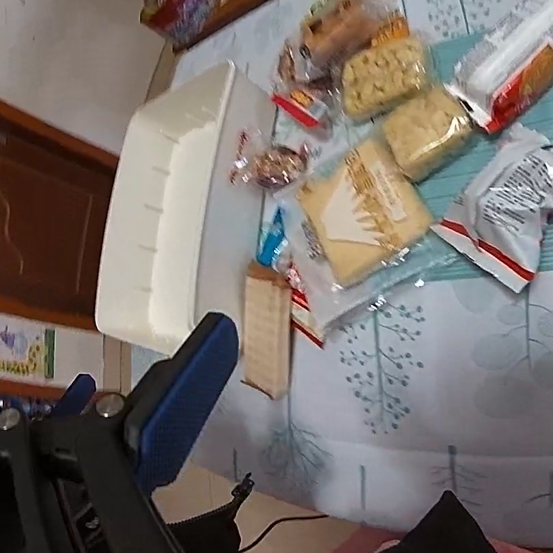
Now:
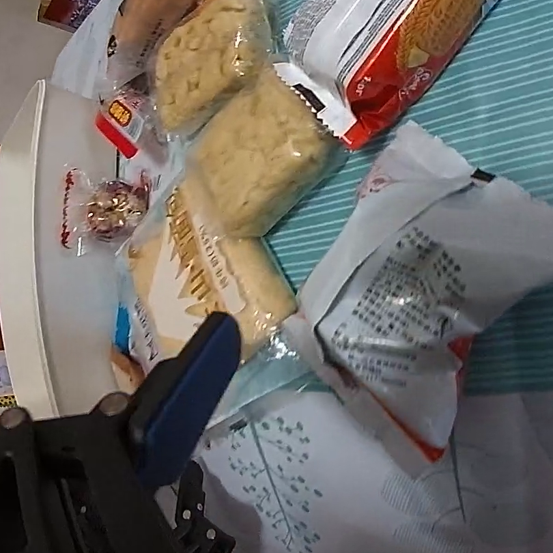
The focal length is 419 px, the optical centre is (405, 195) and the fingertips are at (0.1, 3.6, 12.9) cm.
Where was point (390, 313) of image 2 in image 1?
[514, 195]
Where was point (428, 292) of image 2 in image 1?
[534, 184]
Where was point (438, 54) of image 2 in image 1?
[537, 91]
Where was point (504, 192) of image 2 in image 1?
out of view
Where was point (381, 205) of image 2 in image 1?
[512, 148]
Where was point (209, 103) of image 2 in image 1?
[386, 101]
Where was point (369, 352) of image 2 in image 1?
[503, 213]
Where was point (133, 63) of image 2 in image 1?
[319, 67]
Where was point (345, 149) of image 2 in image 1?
[480, 135]
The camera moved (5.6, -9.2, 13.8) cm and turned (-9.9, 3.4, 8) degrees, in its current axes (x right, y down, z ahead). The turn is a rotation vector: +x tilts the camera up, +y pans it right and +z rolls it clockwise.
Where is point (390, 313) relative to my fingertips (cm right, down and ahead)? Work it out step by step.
Same point in image 1: (514, 195)
Lens distortion: small
With the camera's turn undone = (514, 195) rotated by (9.9, -3.4, -8) degrees = (483, 109)
Disparity in y = 109 - 313 = -204 px
Pixels from centre = 109 - 195 = -86 px
Depth = (focal length × move down - pixels from centre × move ahead) / disparity = (419 × (-9.2) - (-86) × 13.8) / (-204) = (-3854.8 - (-1186.8)) / (-204) = -2668 / (-204) = 13.1 cm
Right of the camera = (x - centre x) × depth / focal length = (390 - 405) × 13.1 / 419 = -0.5 cm
Down from the camera = (y - centre y) × depth / focal length = (313 - 195) × 13.1 / 419 = 3.7 cm
From the fingertips = (right, down, depth) - fingertips = (-0.5, 3.7, 13.1) - (0.1, 3.6, 12.9) = (-0.6, 0.1, 0.2) cm
Is that point where the fingertips would close? yes
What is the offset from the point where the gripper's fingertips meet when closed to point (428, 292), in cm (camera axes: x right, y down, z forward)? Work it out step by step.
Same point in image 1: (534, 184)
Lens distortion: small
With the camera's turn undone = (534, 184) rotated by (9.9, -3.4, -8) degrees = (502, 95)
Disparity in y = 95 - 292 = -197 px
Pixels from centre = 95 - 195 = -100 px
Depth = (focal length × move down - pixels from centre × move ahead) / disparity = (419 × (-9.2) - (-100) × 13.8) / (-197) = (-3854.8 - (-1380)) / (-197) = -2474.8 / (-197) = 12.6 cm
Right of the camera = (x - centre x) × depth / focal length = (428 - 405) × 12.6 / 419 = 0.7 cm
Down from the camera = (y - centre y) × depth / focal length = (292 - 195) × 12.6 / 419 = 2.9 cm
From the fingertips = (right, down, depth) - fingertips = (0.7, 2.9, 12.6) - (0.1, 3.6, 12.9) = (0.6, -0.7, -0.3) cm
Is that point where the fingertips would close? yes
